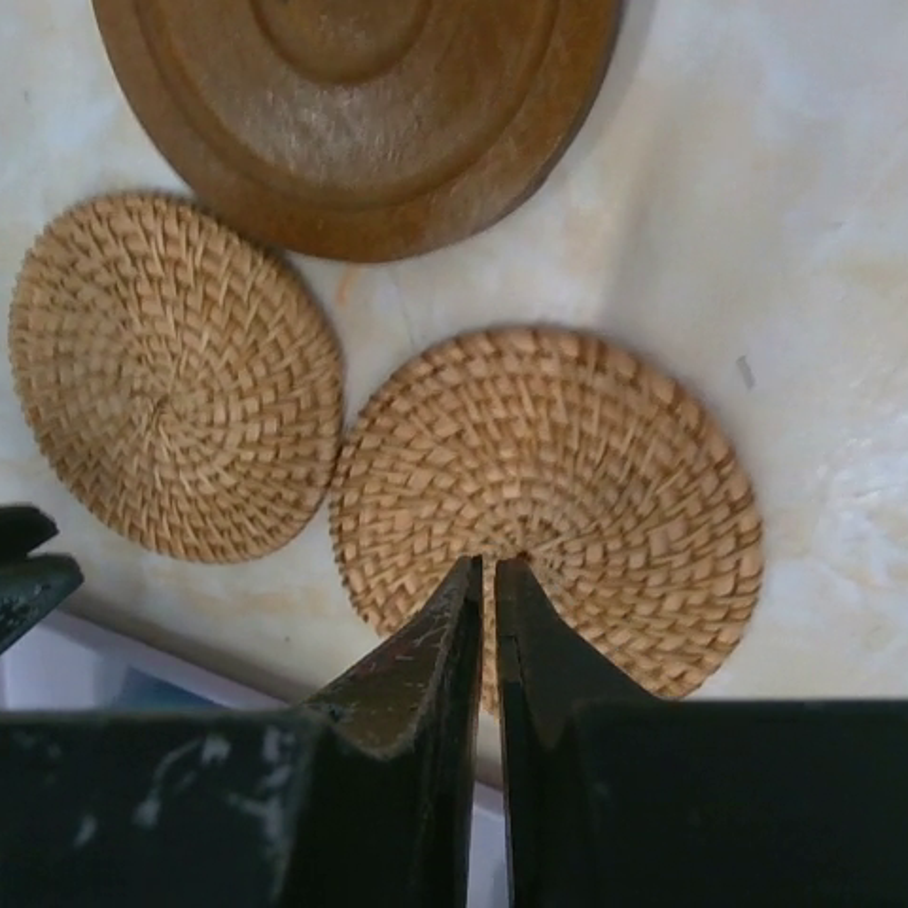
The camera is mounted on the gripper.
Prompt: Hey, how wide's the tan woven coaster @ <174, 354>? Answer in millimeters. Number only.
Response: 96

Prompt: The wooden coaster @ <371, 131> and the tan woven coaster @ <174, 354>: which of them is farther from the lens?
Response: tan woven coaster

